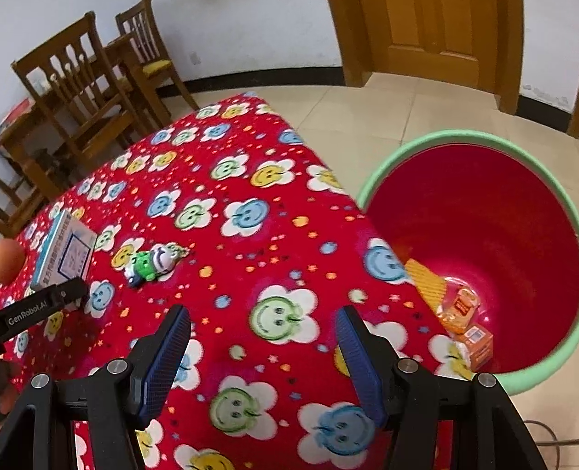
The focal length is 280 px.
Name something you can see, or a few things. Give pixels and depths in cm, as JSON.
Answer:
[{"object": "bin", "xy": [475, 136], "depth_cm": 23.5}]

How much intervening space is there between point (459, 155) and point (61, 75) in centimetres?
127.8

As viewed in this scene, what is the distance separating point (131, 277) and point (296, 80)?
1.721 meters

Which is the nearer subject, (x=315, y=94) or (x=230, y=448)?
(x=230, y=448)

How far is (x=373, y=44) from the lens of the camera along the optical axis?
1352mm

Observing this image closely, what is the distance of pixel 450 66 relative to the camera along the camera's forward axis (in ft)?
3.961

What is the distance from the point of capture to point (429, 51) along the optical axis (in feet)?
3.976

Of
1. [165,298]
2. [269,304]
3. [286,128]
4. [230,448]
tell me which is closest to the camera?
[230,448]

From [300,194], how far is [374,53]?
65.50 inches

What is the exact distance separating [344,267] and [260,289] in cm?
5.2

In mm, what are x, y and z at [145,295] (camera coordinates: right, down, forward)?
(-106, 46, 190)

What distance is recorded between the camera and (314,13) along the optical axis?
3.839 ft

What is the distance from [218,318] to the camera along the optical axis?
0.165 metres

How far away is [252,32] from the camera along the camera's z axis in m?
1.411

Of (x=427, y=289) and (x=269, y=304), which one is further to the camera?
(x=427, y=289)

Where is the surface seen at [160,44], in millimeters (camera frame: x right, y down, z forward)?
(-741, -1143, 1289)

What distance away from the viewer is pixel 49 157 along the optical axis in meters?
1.214

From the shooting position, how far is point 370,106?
129.3cm
